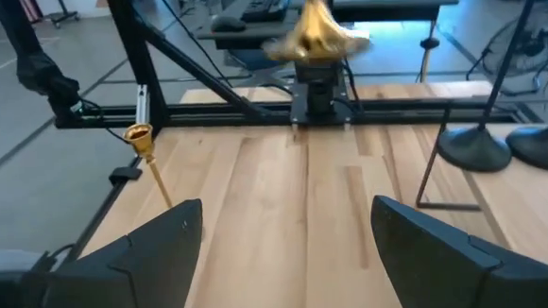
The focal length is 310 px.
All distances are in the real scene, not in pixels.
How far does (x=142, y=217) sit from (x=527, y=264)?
510 mm

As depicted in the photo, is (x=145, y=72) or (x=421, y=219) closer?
(x=421, y=219)

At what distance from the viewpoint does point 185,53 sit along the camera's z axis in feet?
1.97

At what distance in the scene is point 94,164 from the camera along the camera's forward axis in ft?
6.54

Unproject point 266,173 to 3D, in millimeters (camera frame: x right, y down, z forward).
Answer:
(-14, 35, 554)

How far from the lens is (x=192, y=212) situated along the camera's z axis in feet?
0.29

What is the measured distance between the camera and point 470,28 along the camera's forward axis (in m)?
3.38

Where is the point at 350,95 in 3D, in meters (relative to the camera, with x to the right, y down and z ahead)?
(0.176, -0.135, 0.721)

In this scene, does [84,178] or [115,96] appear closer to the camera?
[84,178]

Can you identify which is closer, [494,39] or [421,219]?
[421,219]

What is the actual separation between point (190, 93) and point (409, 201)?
0.59 meters

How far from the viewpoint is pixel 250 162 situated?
0.58 metres

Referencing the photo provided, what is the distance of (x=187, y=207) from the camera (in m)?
0.09

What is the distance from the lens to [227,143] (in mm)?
636

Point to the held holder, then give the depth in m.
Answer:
(316,37), 0.516 m

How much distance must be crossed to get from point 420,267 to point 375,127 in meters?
0.59

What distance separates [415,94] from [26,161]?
2501mm

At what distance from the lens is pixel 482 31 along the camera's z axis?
10.835 ft
